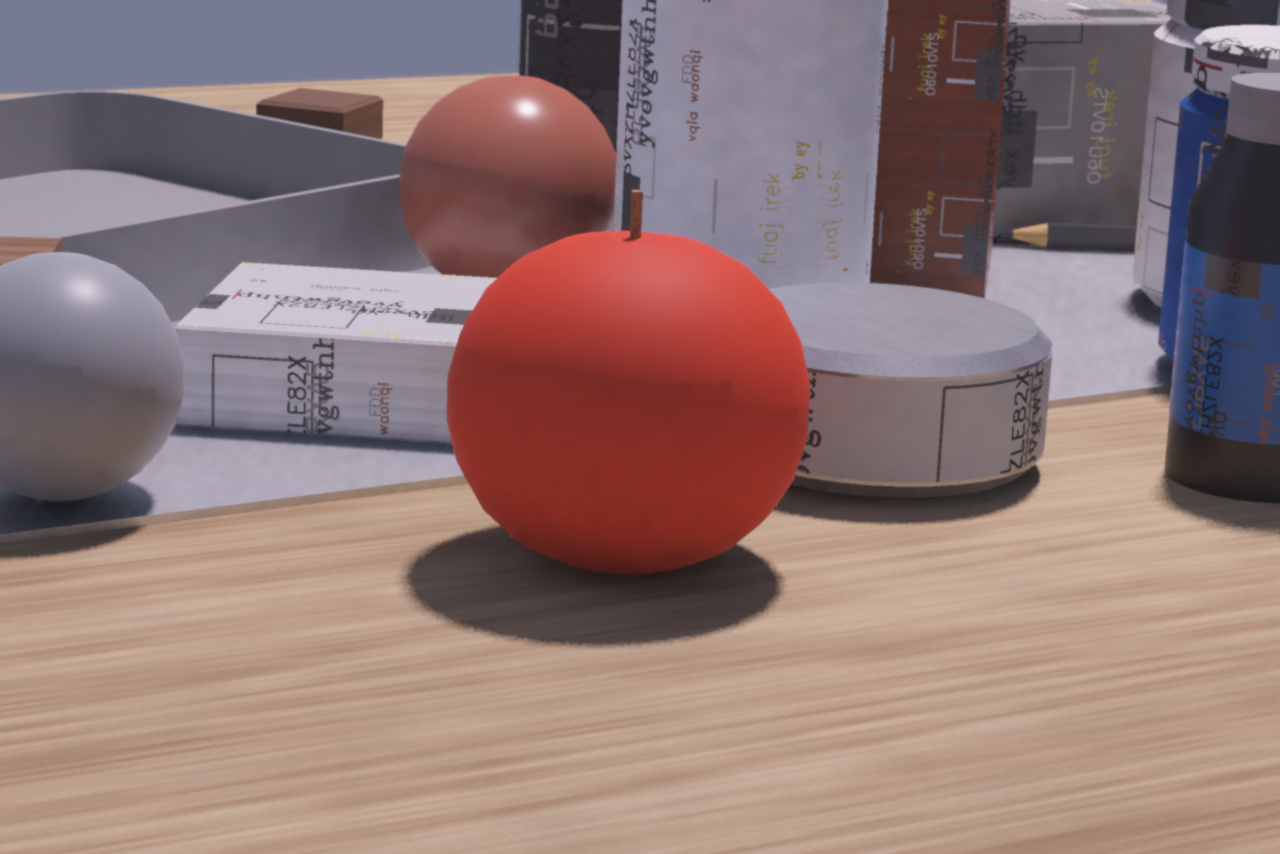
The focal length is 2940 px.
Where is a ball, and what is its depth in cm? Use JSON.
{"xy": [504, 175], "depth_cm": 85.0}
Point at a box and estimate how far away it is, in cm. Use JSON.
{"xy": [325, 352], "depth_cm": 73.1}
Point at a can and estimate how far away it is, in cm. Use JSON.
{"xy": [917, 389], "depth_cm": 69.6}
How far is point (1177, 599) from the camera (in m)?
0.65
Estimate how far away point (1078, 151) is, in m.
1.00
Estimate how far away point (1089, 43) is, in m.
0.99
